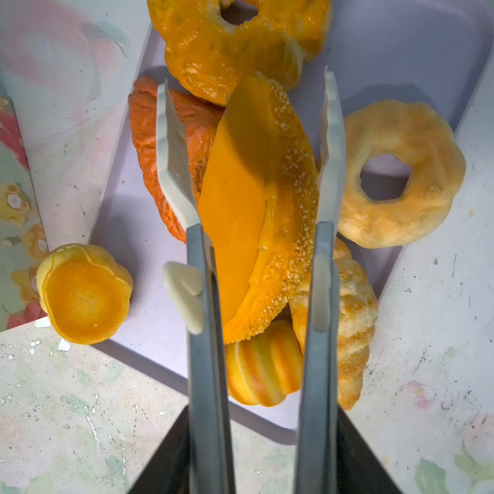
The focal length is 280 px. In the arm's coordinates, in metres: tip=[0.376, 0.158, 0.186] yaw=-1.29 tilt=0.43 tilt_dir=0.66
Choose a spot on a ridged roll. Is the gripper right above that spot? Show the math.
Ridged roll: at (262, 363)
Spot straight below the gripper: (255, 418)
Offset right in the image ≈ -0.016 m (measured in the arm's xy plane; from this camera angle, the point appears right of the landing spot)
Offset up in the image ≈ -0.036 m (measured in the arm's xy plane; from this camera angle, the point appears above the landing spot)
Image right, in the arm's axes = (cos(yaw), sin(yaw)) = (cos(-1.29), sin(-1.29)) = (0.277, -0.961)
Image up, in the arm's axes = (-sin(yaw), cos(yaw)) = (0.961, 0.277)
Move = offset right × image right + offset up × image up = -0.016 × (0.277, -0.961) + (-0.036) × (0.961, 0.277) = (-0.039, 0.005) m
Goal = tip + move = (0.376, 0.158) + (-0.039, 0.005) = (0.337, 0.163) m
Distance to move = √((-0.039)² + 0.005²) = 0.039 m
Lined up (within 0.02 m)? 0.039 ≥ 0.02, so no
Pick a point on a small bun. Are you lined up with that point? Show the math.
Small bun: at (85, 293)
Spot straight below the gripper: (255, 418)
Offset right in the image ≈ -0.168 m
Offset up in the image ≈ 0.014 m
Image right, in the arm's axes = (cos(yaw), sin(yaw)) = (cos(-1.29), sin(-1.29)) = (0.277, -0.961)
Image up, in the arm's axes = (-sin(yaw), cos(yaw)) = (0.961, 0.277)
Move = offset right × image right + offset up × image up = -0.168 × (0.277, -0.961) + 0.014 × (0.961, 0.277) = (-0.033, 0.165) m
Goal = tip + move = (0.376, 0.158) + (-0.033, 0.165) = (0.343, 0.323) m
Distance to move = √((-0.033)² + 0.165²) = 0.168 m
Lined up (within 0.02 m)? 0.168 ≥ 0.02, so no
